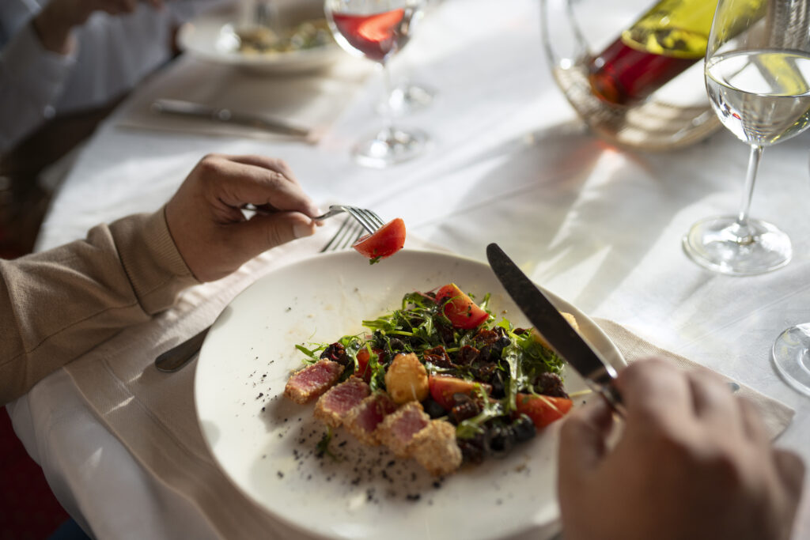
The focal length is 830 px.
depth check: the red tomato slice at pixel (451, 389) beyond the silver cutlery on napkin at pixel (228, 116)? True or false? False
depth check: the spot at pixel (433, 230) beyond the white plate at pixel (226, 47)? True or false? False
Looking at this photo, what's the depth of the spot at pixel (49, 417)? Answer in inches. 27.3 in
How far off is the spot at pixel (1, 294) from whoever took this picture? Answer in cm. 73.3 cm
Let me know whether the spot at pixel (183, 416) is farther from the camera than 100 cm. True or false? False
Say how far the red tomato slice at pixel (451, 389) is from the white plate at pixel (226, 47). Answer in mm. 740 mm
